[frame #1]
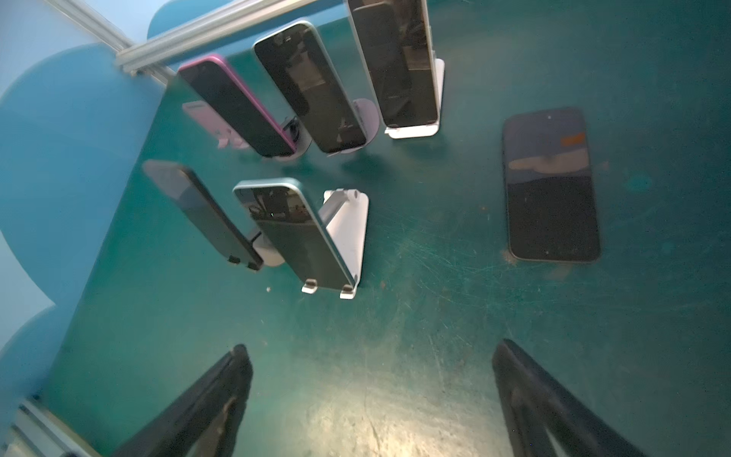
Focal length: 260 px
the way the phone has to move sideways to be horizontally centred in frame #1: left.
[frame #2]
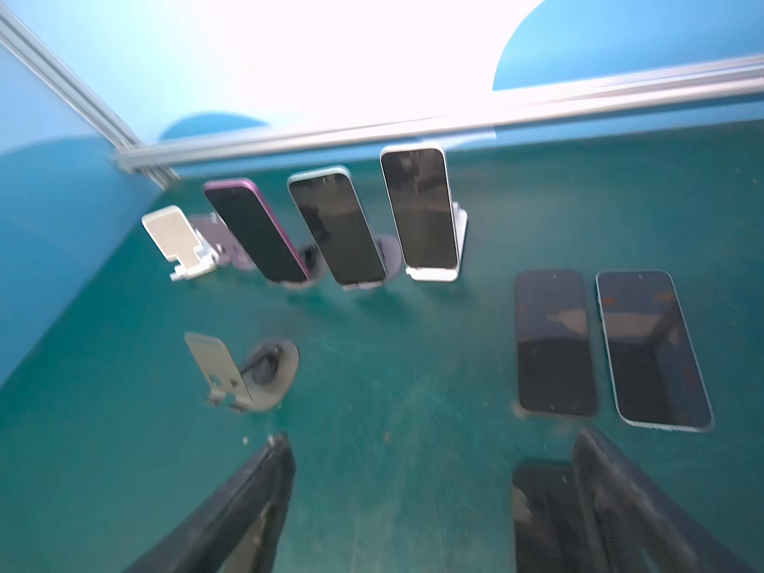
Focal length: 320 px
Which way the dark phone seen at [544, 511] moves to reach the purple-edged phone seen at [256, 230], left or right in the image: left.
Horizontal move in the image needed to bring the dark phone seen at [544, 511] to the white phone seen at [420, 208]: left.
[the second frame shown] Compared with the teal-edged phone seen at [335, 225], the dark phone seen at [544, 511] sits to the right in the photo.
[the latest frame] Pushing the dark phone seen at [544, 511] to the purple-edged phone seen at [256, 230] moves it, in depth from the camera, farther
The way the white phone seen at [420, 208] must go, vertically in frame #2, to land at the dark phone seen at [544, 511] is down.
